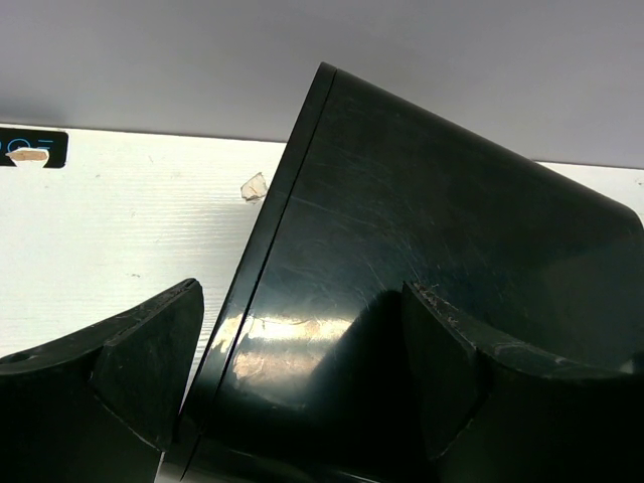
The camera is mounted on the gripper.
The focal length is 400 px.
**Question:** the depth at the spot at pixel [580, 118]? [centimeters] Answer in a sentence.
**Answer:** The distance from the camera to the spot at pixel [580, 118] is 38.8 centimeters.

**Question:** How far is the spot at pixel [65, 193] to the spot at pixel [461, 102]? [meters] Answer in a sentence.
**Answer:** The actual distance between the spot at pixel [65, 193] and the spot at pixel [461, 102] is close to 0.337 meters.

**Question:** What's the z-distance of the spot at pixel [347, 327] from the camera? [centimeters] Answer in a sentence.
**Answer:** The distance between the lens and the spot at pixel [347, 327] is 13.5 centimeters.

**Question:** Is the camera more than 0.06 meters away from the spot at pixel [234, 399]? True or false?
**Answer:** True.

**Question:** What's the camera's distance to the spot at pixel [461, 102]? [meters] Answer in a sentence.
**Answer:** Looking through the camera, the spot at pixel [461, 102] is about 0.347 meters away.

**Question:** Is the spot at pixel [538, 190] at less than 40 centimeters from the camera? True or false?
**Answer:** True.

